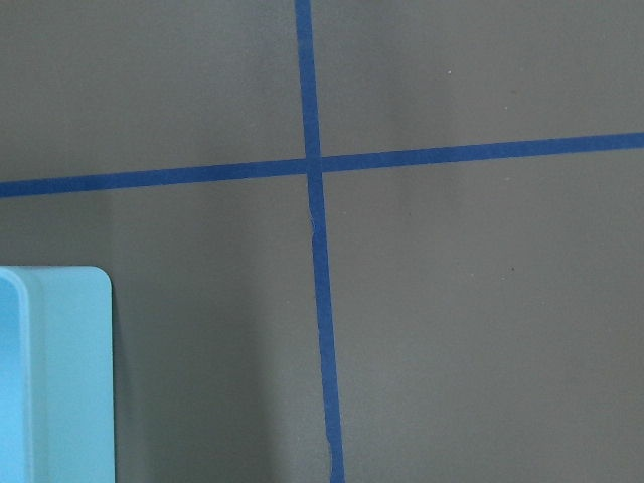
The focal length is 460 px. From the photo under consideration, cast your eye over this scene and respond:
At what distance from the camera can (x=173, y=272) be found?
313 mm

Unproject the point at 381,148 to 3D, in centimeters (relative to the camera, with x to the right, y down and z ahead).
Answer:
(4.0, -6.1, 31.2)

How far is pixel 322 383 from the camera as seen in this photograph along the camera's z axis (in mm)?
315

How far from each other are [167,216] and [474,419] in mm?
249

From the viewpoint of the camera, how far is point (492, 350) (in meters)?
0.315

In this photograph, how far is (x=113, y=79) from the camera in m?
0.310

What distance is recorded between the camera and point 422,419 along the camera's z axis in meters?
0.316

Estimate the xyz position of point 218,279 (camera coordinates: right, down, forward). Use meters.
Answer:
(-0.070, 0.027, 0.313)

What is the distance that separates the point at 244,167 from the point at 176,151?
0.046 meters

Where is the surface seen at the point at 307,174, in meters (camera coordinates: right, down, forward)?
(-0.010, -0.044, 0.312)

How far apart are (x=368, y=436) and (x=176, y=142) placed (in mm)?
237

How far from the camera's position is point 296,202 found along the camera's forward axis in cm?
31.2

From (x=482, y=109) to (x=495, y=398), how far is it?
7.73 inches

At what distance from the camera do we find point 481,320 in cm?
31.5

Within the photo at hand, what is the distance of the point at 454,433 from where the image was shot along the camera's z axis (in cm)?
31.6

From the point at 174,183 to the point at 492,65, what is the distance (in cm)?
22.7

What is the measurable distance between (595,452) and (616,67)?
0.859 feet

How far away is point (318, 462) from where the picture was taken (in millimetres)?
316
